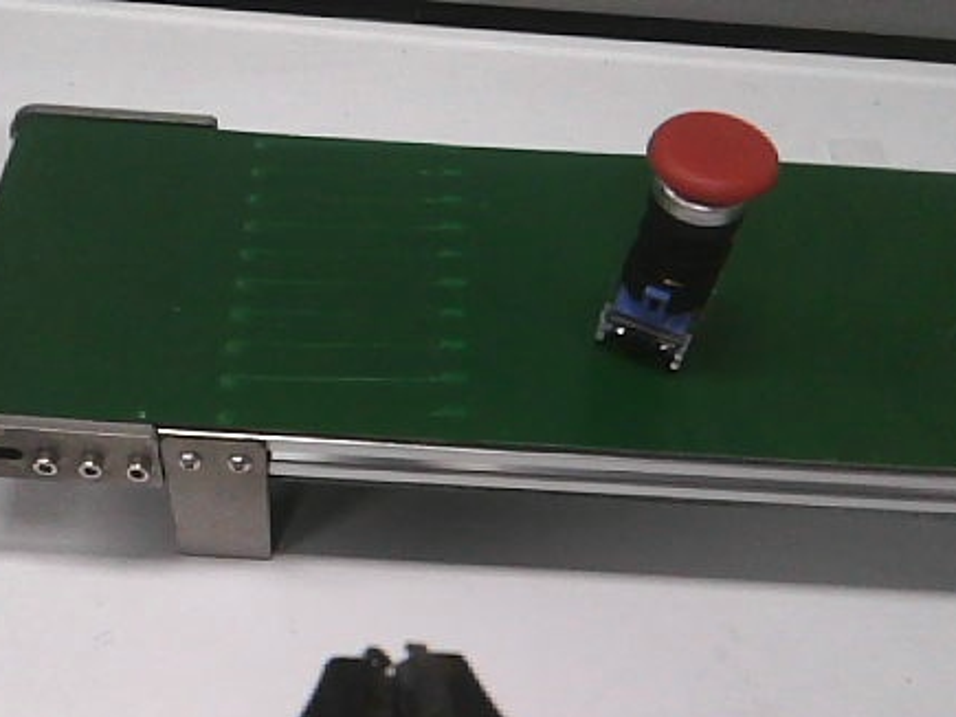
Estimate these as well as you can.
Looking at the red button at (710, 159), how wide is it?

3.6 centimetres

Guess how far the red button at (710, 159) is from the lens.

30.9 centimetres

